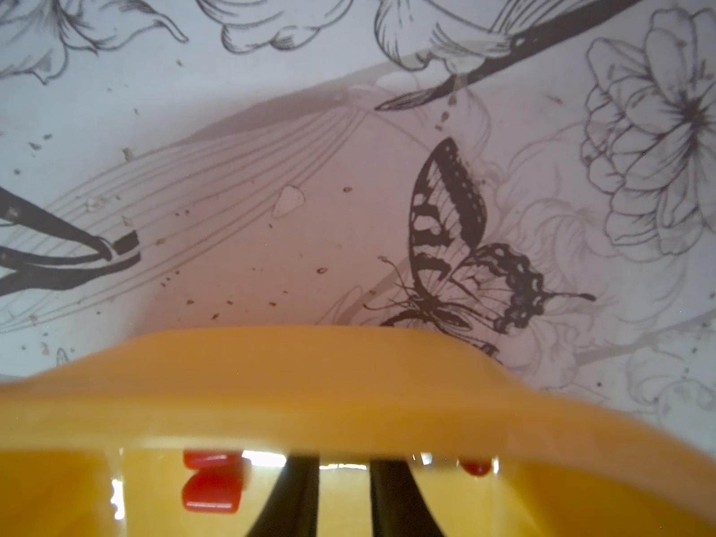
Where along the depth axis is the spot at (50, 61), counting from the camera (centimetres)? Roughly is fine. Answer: It's 9 cm away.
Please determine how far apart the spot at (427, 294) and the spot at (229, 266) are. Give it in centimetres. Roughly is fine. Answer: I'd say 6 cm.
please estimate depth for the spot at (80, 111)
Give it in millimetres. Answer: 90 mm from the camera.
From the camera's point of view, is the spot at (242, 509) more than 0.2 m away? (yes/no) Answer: No
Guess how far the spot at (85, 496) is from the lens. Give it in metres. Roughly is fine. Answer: I'd estimate 0.09 m.
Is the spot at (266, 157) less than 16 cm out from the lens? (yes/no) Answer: Yes
